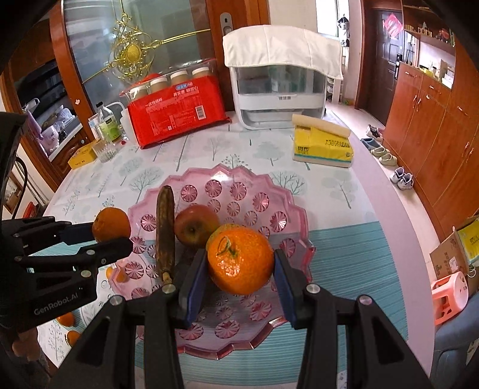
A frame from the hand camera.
The real width of the small orange near (240, 254) is roughly 4 cm.
Depth-wise, of the white appliance near (290, 72) and the small orange near (240, 254), the nearer is the small orange.
The apple near (197, 222) has a depth from the camera of 25 cm.
